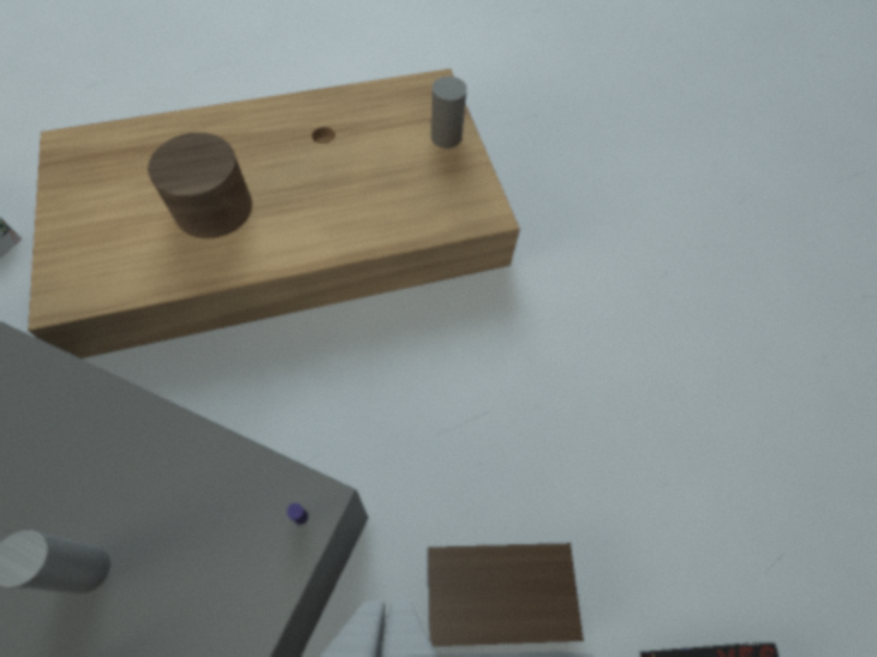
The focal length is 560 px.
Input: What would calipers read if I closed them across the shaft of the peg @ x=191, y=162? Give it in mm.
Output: 33 mm
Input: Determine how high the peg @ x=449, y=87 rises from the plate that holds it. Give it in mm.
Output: 27 mm
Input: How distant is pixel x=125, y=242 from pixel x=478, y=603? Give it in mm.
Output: 195 mm
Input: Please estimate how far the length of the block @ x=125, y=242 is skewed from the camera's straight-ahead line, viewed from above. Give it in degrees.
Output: 70 degrees
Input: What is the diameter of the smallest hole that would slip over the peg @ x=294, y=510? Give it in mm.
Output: 4 mm
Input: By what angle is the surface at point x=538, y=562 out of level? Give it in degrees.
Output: 0 degrees
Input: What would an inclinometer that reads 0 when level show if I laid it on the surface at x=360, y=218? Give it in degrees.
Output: 0 degrees
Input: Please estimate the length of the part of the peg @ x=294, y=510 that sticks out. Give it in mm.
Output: 10 mm
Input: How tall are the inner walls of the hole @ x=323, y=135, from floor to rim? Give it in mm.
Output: 7 mm
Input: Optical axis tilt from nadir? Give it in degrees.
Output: 28 degrees
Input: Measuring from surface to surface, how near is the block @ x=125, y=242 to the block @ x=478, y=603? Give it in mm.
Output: 112 mm
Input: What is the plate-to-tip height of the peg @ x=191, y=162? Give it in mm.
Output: 27 mm
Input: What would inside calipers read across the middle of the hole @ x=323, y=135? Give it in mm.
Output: 11 mm
